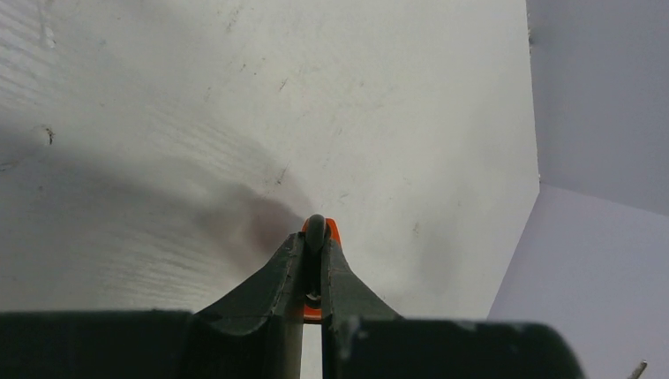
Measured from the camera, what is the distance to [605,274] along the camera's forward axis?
0.819 meters

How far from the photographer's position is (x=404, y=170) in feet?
0.952

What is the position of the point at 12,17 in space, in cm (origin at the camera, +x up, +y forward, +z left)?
(4.2, 9.2, 7.9)

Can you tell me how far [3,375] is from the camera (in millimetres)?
30

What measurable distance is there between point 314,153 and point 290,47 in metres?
0.055

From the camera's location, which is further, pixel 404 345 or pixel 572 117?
pixel 572 117

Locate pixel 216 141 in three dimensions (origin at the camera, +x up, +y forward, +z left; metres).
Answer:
(0.019, 0.150, 0.046)

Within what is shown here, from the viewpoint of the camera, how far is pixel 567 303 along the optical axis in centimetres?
83.3

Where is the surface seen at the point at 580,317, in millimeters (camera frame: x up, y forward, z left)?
(-275, 815, -528)

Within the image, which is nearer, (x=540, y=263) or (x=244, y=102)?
(x=244, y=102)

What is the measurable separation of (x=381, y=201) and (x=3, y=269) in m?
0.214

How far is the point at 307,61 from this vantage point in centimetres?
17.6

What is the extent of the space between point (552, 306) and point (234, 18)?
3.055ft

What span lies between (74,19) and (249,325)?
0.096m

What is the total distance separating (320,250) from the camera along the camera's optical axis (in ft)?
0.436

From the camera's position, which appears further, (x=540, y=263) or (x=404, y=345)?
(x=540, y=263)

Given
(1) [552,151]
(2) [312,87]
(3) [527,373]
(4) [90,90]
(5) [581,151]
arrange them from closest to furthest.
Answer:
(3) [527,373], (4) [90,90], (2) [312,87], (5) [581,151], (1) [552,151]

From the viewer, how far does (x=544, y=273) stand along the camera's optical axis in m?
0.870

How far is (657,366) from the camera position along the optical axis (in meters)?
0.738

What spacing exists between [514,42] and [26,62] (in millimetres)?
428

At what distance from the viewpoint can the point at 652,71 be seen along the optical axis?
18.11 inches

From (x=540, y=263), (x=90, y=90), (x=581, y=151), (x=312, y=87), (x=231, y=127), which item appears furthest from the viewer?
(x=540, y=263)

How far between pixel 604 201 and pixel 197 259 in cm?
96.7
